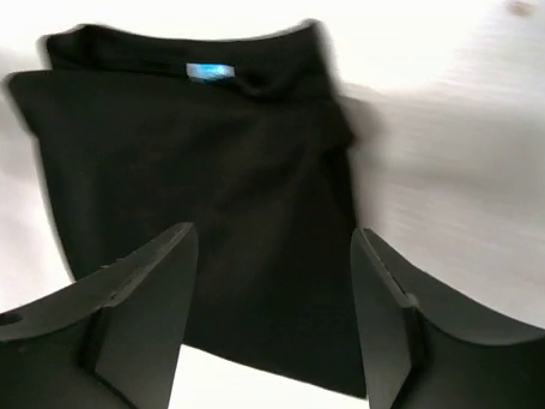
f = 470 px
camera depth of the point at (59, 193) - 37.8 cm
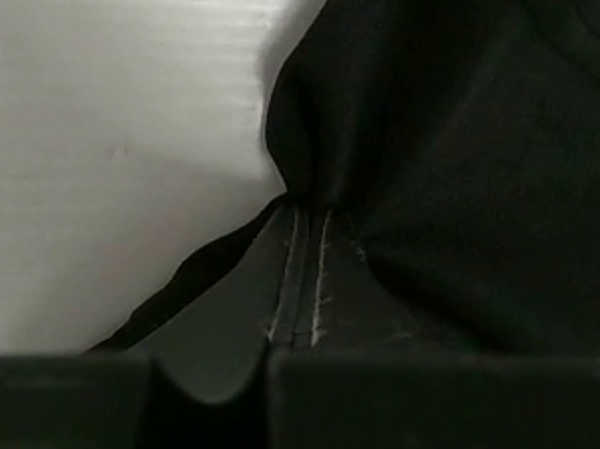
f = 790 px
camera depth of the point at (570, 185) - 16.4 cm
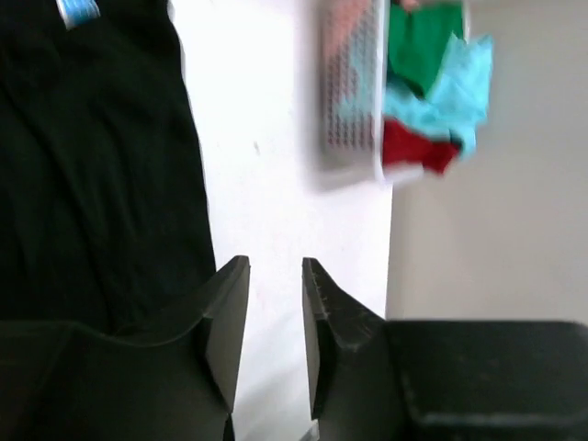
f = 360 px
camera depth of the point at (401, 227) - 74.9 cm
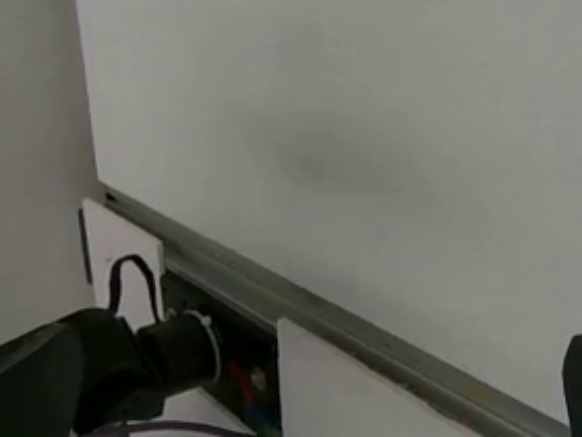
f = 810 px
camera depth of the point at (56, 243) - 94.5 cm
